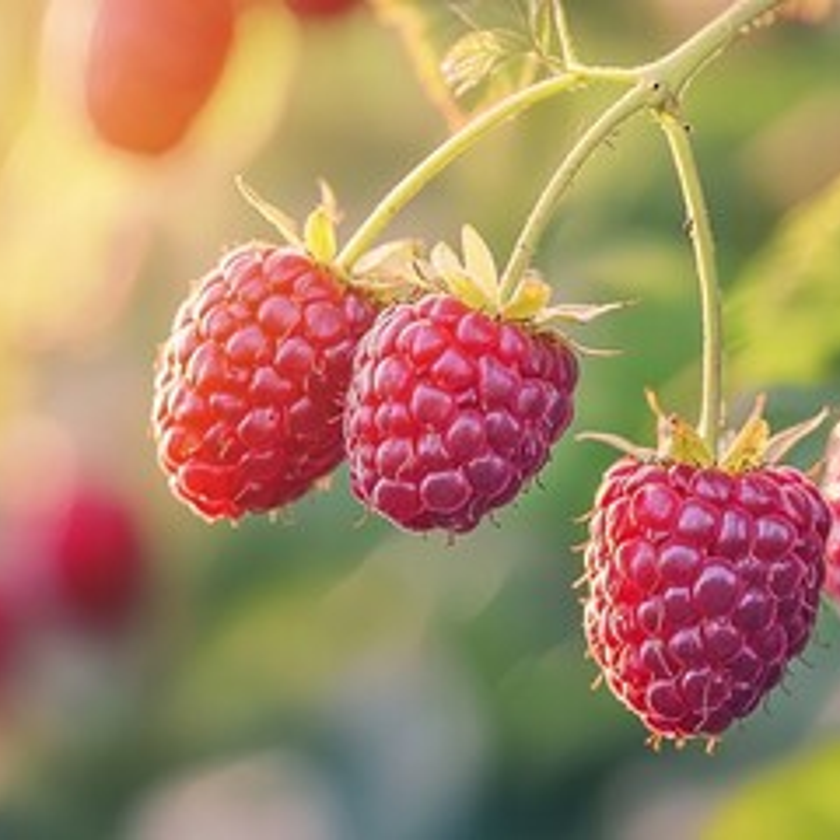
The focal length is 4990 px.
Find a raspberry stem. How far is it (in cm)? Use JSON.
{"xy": [705, 278], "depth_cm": 32.8}
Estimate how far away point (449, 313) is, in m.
0.341
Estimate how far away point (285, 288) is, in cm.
34.9
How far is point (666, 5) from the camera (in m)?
0.517
